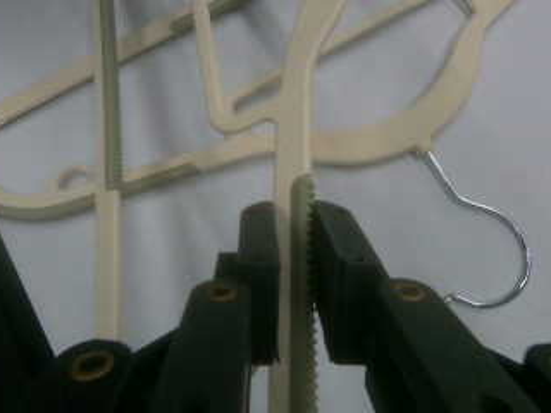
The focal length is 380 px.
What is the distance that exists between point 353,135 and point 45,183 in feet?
0.507

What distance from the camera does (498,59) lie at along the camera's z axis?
0.203m

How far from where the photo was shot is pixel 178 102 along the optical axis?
19.1cm

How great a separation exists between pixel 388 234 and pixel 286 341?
10.6 cm

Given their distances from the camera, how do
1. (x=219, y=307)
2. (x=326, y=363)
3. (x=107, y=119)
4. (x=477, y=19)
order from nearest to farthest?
(x=219, y=307)
(x=326, y=363)
(x=107, y=119)
(x=477, y=19)

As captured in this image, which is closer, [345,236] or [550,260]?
[345,236]

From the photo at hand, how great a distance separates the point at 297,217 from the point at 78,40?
0.586 ft

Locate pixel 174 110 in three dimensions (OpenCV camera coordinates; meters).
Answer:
(-0.052, -0.049, 0.190)

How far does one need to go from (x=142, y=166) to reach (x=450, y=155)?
6.02 inches

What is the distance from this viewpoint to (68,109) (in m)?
0.188

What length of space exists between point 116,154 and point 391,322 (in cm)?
16.1

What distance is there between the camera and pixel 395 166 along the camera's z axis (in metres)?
0.187

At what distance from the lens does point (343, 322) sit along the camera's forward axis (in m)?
0.074

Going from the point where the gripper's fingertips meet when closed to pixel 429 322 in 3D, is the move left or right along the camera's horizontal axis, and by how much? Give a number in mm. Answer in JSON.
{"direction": "right", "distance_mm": 21}

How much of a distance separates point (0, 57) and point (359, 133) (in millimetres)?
195

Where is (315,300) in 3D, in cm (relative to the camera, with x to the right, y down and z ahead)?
(0.9, 2.2, 8.9)

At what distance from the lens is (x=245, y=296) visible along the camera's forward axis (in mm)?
67

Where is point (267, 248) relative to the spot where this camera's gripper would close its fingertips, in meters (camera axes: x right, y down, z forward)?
(-0.005, 0.002, -0.035)

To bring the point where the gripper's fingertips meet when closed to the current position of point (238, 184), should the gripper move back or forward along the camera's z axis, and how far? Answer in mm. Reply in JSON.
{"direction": "forward", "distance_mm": 70}

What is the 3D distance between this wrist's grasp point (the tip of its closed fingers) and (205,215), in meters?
0.075

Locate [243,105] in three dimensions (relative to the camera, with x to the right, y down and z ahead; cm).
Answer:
(-1.7, -5.2, 19.2)

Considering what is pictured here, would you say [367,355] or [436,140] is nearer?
[367,355]

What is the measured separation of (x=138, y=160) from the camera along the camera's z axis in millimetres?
183

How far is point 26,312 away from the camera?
16.6cm

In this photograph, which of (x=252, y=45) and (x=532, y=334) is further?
(x=252, y=45)

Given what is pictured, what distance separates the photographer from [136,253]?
17.3cm

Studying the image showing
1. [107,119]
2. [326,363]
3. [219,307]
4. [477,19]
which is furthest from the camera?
[477,19]
